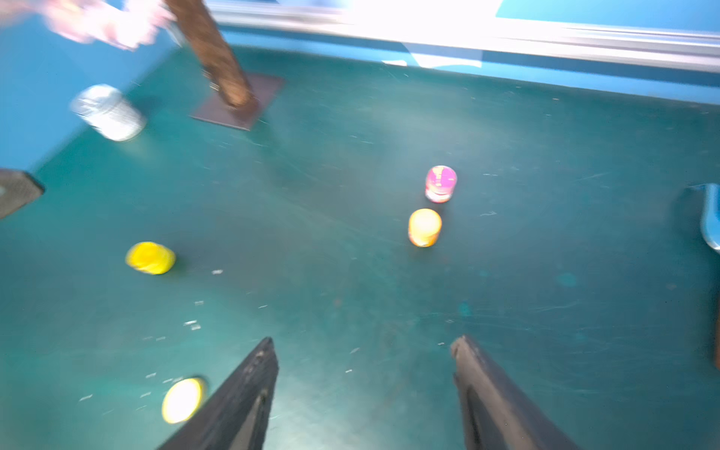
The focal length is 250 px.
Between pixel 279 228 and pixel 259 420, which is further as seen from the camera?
pixel 279 228

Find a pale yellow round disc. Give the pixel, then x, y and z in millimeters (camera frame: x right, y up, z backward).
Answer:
(182, 400), at (-185, -184, -263)

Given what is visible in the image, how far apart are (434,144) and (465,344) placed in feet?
1.18

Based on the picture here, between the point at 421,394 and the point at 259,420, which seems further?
the point at 421,394

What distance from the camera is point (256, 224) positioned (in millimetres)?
367

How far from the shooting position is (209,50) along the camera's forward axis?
0.42 m

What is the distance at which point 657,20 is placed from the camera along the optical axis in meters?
0.32

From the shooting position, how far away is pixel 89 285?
1.150ft

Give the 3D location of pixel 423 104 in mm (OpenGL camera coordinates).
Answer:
(114, 180, -457)

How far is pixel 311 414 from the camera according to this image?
25.0cm

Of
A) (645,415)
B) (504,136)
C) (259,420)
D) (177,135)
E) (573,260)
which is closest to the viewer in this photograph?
(259,420)

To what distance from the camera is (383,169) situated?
0.39 metres

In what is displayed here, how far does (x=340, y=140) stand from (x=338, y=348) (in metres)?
0.30

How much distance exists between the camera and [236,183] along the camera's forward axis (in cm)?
41.1

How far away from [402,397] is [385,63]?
54.0 cm

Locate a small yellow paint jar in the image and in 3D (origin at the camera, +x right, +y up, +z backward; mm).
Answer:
[150,257], at (-270, -55, -325)

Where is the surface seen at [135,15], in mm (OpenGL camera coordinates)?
(-215, 174, -240)

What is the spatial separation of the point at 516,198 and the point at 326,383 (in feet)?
1.05

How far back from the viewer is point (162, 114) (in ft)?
1.74
